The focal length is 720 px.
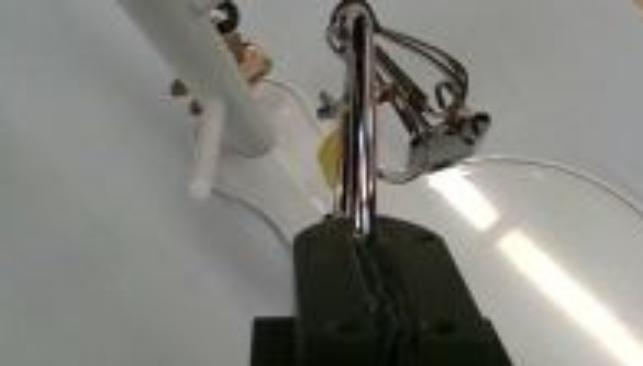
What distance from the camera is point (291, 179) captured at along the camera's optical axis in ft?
1.058

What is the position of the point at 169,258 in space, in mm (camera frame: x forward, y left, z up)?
(334, 71, -36)

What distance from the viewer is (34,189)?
35.1 centimetres

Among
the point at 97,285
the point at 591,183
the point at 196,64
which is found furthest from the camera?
the point at 97,285

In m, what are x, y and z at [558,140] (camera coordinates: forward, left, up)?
(0.322, -0.105, 0.019)

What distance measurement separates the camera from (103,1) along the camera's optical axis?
0.370 m

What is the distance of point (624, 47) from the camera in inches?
12.93

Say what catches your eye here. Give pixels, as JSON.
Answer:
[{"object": "metal key ring", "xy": [357, 103]}]

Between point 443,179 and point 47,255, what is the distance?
0.628 feet

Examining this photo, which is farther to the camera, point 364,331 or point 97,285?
point 97,285

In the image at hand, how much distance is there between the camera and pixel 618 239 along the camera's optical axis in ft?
0.983

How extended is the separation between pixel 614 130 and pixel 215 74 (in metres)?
0.182

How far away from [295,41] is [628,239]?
0.175 meters

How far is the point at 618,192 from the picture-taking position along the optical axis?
303 mm

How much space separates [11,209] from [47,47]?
0.085 metres

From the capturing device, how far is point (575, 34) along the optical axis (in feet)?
1.092

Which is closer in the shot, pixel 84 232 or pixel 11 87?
pixel 84 232

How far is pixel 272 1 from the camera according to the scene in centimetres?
35.7
